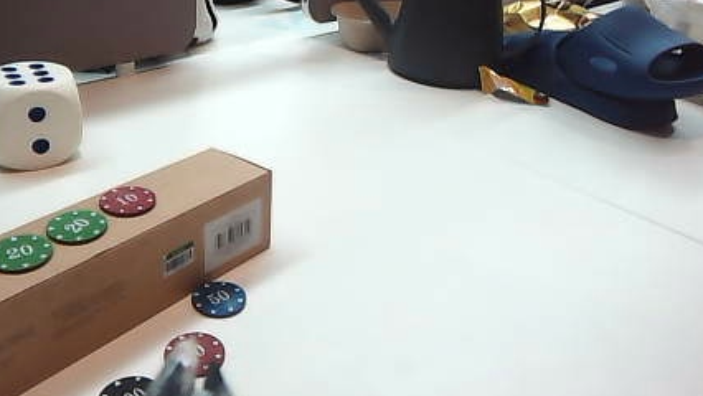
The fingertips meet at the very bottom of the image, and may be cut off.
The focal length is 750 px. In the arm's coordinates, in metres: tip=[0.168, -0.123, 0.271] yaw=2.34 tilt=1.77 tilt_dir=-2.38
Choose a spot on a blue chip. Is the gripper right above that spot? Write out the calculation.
Blue chip: at (218, 301)
Going straight down, the gripper lands: below the image
Gap right in the image ≈ -0.029 m
Gap up in the image ≈ 0.376 m
Image right, in the arm's axes = (cos(yaw), sin(yaw)) = (cos(2.34), sin(2.34)) = (-0.696, 0.718)
Image up, in the arm's axes = (-sin(yaw), cos(yaw)) = (-0.718, -0.696)
Move = gap right * image right + gap up * image up = -0.029 * (-0.696, 0.718) + 0.376 * (-0.718, -0.696) = (-0.250, -0.283) m
New position = tip + move = (0.168, -0.123) + (-0.250, -0.283) = (-0.082, -0.406) m
Length of the move = sqrt((-0.250)^2 + (-0.283)^2) = 0.378 m
Lined up (within 0.02 m)? 0.378 >= 0.02, so no
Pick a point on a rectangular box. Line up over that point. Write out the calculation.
Rectangular box: at (53, 286)
Going straight down, the gripper lands: below the image
Gap right in the image ≈ -0.118 m
Gap up in the image ≈ 0.305 m
Image right, in the arm's axes = (cos(yaw), sin(yaw)) = (cos(2.34), sin(2.34)) = (-0.696, 0.718)
Image up, in the arm's axes = (-sin(yaw), cos(yaw)) = (-0.718, -0.696)
Move = gap right * image right + gap up * image up = -0.118 * (-0.696, 0.718) + 0.305 * (-0.718, -0.696) = (-0.137, -0.297) m
New position = tip + move = (0.168, -0.123) + (-0.137, -0.297) = (0.031, -0.420) m
Length of the move = sqrt((-0.137)^2 + (-0.297)^2) = 0.327 m
Lined up before the move (within 0.02 m)? 0.327 >= 0.02, so no
